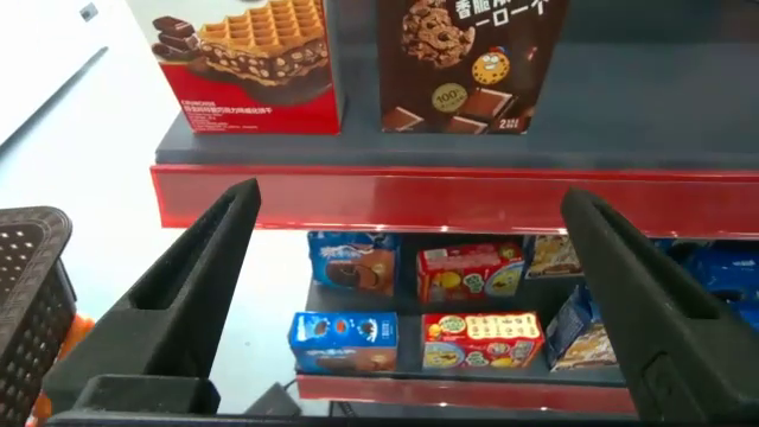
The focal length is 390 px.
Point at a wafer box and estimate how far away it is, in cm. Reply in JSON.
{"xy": [246, 52], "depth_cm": 20.6}
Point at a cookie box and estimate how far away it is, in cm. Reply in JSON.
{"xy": [344, 343], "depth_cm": 47.8}
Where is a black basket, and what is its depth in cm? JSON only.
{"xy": [38, 298], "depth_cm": 25.9}
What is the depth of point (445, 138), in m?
0.238
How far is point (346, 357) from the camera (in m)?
0.491
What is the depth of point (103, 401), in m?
0.060
